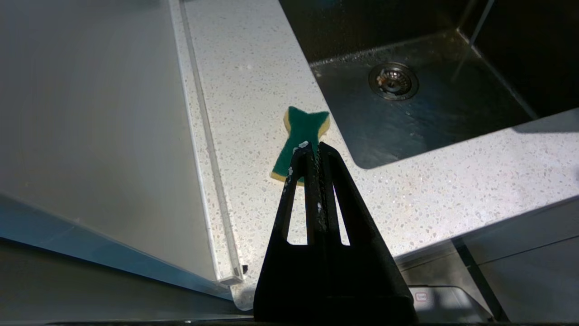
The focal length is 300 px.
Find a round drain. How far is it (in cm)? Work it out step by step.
Location: (392, 79)
Edge pixels: (368, 81), (417, 81)
Apparent span = 417 − 368 = 49 px
Physical span ≈ 11.6 cm
Depth = focal length × physical span ÷ apparent span = 300 × 11.6 ÷ 49 = 71.0 cm
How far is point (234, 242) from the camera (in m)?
0.298
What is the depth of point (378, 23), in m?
0.688
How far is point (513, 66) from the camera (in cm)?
66.0
